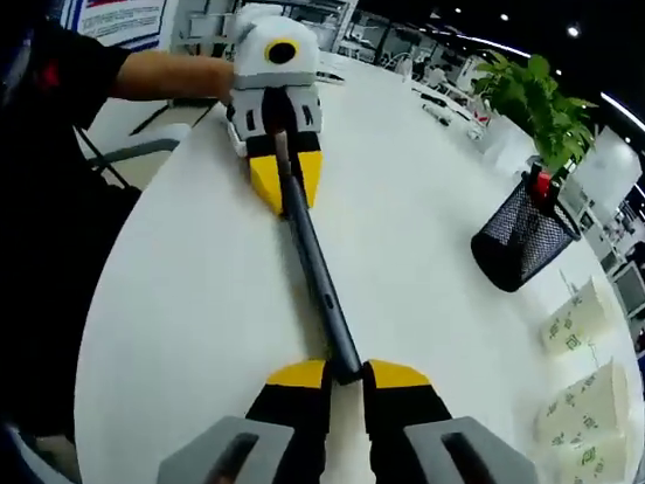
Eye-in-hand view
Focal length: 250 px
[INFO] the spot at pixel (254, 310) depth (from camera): 0.13 m
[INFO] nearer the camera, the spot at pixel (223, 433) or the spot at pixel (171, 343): the spot at pixel (223, 433)
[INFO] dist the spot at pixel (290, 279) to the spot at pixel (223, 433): 0.10 m
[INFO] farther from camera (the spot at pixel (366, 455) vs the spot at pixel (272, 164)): the spot at pixel (272, 164)
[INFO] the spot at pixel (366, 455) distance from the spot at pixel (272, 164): 0.19 m
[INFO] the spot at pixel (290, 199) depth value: 0.16 m
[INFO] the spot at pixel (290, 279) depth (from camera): 0.14 m
